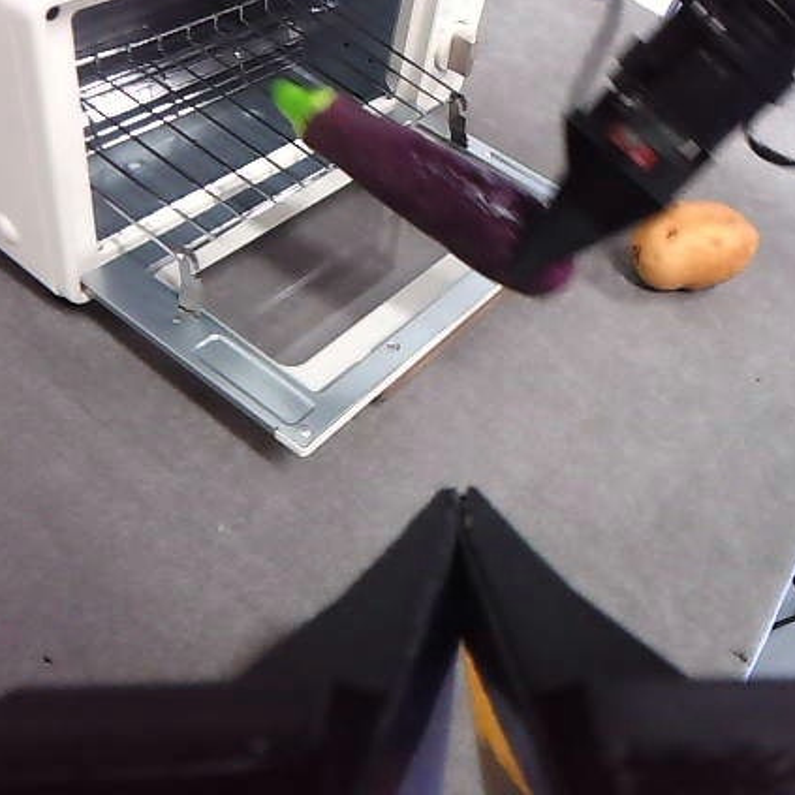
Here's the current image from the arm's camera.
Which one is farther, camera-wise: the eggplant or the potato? The potato is the more distant one.
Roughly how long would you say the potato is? Looks like 8.9 cm.
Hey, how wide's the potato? My estimate is 6.0 cm.
